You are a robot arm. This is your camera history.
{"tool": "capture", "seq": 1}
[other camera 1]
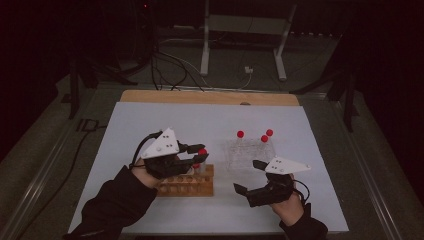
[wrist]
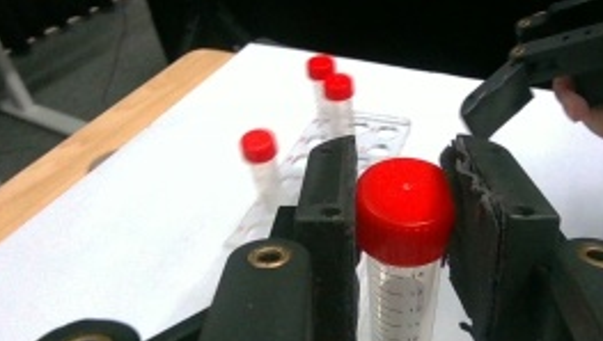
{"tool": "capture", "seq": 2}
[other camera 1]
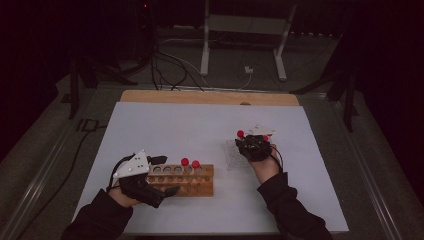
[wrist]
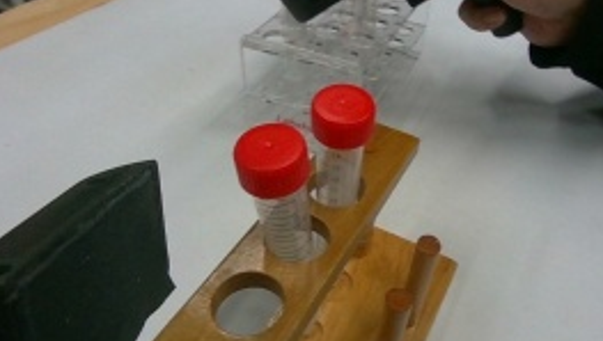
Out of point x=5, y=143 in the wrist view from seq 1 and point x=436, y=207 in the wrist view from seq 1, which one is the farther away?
point x=5, y=143 in the wrist view from seq 1
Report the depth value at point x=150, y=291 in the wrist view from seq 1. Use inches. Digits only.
15.1
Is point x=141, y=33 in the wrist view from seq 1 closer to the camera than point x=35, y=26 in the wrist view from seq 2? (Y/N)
N
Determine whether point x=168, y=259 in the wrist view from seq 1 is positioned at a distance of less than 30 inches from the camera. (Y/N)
Y
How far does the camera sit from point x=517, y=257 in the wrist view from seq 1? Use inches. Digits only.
2.5
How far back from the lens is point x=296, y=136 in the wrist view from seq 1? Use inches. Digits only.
20.0
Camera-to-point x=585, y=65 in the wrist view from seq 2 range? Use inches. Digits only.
11.8
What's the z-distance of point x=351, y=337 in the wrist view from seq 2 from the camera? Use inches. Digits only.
8.8
